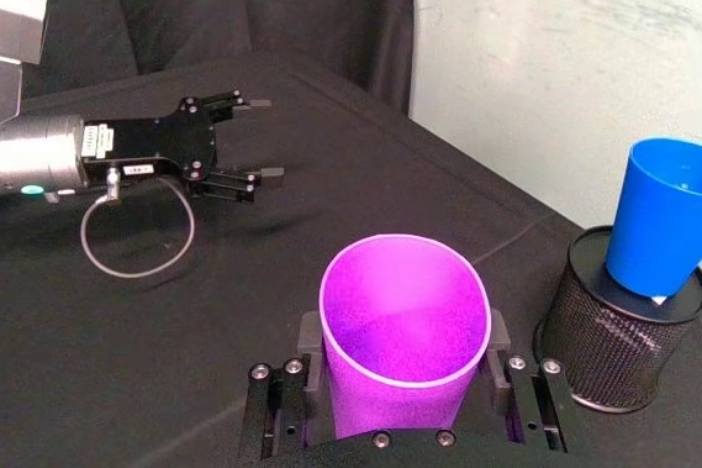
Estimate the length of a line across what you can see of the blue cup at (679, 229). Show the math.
Real size: about 9.2 cm
Edge pixels: (664, 295), (699, 146)
Size in pixels = sqrt((699 - 664)^2 + (295 - 146)^2) = 153 px
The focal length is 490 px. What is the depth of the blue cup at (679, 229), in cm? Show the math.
Distance = focal length * real size / size in pixels = 490 * 9.2 / 153 = 29.5 cm
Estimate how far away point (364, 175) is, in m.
0.560
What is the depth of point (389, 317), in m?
0.176
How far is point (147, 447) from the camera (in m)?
0.305
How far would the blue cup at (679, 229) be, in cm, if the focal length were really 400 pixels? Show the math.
Distance = focal length * real size / size in pixels = 400 * 9.2 / 153 = 24.1 cm
